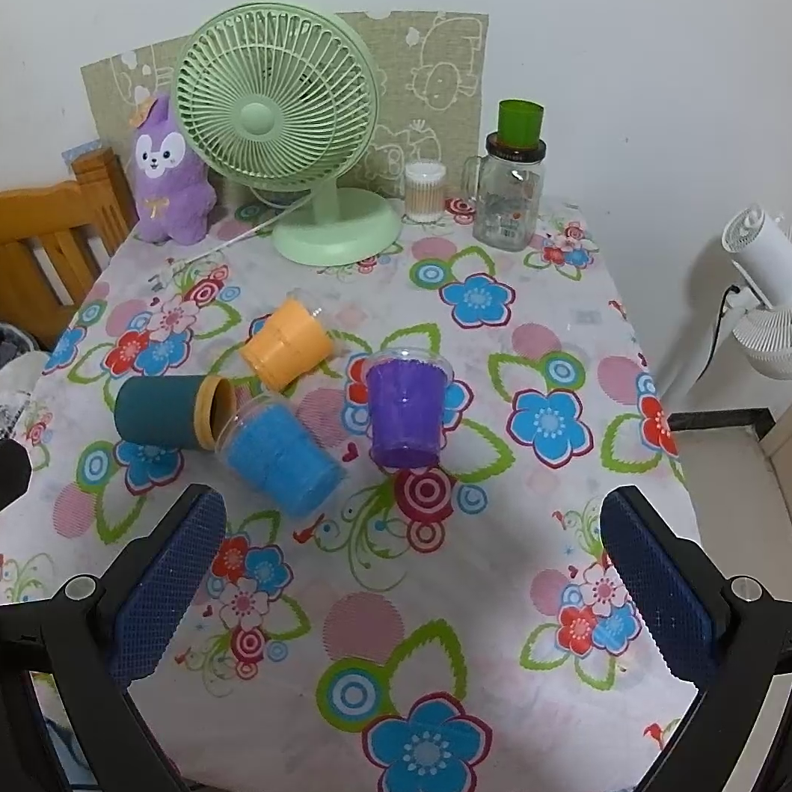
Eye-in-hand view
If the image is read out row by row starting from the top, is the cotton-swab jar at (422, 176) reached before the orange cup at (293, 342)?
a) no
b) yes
b
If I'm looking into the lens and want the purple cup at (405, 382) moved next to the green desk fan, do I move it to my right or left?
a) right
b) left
a
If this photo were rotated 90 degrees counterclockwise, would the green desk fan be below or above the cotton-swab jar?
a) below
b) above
a
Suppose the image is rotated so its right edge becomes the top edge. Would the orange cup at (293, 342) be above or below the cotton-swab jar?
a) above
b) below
b
